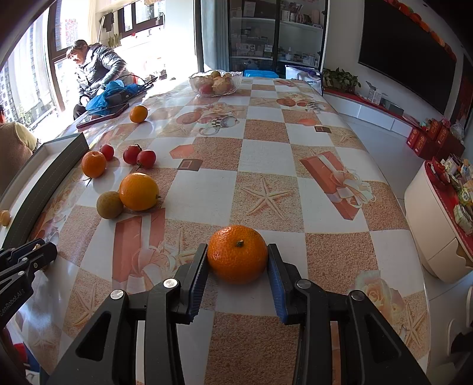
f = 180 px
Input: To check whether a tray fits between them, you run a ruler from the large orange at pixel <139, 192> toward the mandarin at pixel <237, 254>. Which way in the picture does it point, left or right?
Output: right
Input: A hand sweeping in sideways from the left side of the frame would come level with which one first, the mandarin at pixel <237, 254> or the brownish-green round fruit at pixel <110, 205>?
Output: the brownish-green round fruit
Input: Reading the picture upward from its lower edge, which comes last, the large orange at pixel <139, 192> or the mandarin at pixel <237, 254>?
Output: the large orange
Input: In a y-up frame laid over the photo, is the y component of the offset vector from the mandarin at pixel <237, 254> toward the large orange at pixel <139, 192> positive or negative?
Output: positive
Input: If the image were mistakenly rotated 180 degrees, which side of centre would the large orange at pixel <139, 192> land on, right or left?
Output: right
